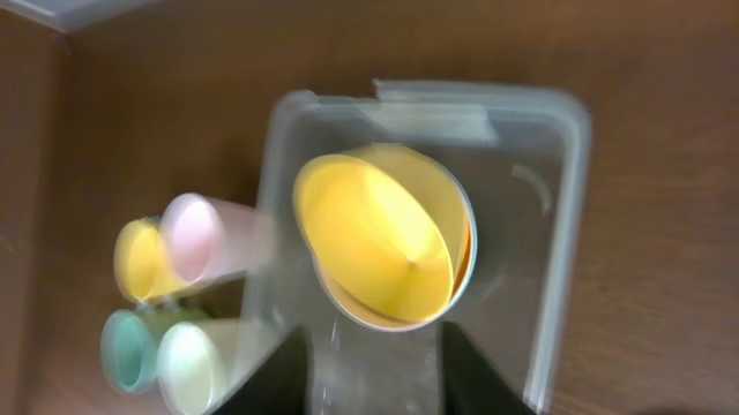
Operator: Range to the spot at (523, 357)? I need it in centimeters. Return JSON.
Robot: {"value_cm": 25.7}
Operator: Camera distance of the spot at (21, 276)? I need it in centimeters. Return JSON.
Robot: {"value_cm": 70.8}
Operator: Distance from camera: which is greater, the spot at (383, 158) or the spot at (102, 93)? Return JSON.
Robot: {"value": "spot at (102, 93)"}
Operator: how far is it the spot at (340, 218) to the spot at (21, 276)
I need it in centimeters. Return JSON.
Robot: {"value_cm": 78.7}
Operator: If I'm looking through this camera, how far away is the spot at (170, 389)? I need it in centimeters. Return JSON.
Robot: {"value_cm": 33.0}
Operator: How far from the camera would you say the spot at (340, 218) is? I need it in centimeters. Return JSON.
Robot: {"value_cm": 26.6}
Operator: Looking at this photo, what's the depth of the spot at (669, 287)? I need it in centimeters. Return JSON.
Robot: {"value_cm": 21.9}
